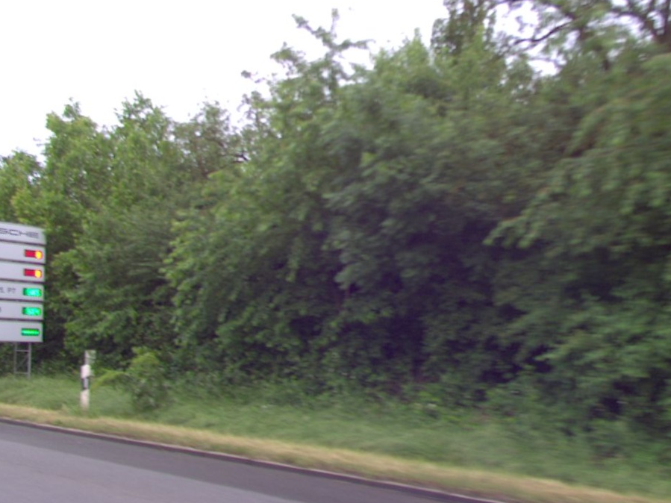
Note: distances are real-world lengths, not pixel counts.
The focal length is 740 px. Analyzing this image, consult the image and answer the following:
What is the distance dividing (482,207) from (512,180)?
1076 millimetres

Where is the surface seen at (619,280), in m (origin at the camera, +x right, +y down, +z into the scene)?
(4.24, 0.43, 10.92)

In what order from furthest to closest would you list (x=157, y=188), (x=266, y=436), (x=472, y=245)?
(x=157, y=188), (x=472, y=245), (x=266, y=436)

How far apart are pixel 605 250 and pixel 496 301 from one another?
130 inches

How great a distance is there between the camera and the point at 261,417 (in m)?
12.7

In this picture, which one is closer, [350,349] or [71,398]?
[350,349]

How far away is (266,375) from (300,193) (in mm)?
4076

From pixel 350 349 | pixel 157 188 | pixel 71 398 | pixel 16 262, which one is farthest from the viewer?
pixel 157 188

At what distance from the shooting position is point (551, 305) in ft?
38.6

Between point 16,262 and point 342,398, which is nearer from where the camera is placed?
point 342,398

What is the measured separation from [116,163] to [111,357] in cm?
1025

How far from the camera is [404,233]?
12.5 metres

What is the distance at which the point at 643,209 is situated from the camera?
34.0 ft

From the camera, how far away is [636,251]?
1094 centimetres

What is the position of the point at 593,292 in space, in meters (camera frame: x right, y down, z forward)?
(3.69, 0.57, 10.50)

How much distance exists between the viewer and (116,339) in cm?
2149

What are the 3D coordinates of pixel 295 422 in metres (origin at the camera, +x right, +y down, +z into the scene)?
(-0.63, 2.65, 11.76)

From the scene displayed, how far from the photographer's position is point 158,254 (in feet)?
66.0

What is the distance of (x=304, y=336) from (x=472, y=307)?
4.48 m

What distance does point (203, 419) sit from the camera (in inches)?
535

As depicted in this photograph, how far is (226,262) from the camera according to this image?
54.4ft

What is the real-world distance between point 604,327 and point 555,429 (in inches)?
63.4

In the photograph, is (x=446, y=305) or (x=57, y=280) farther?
(x=57, y=280)
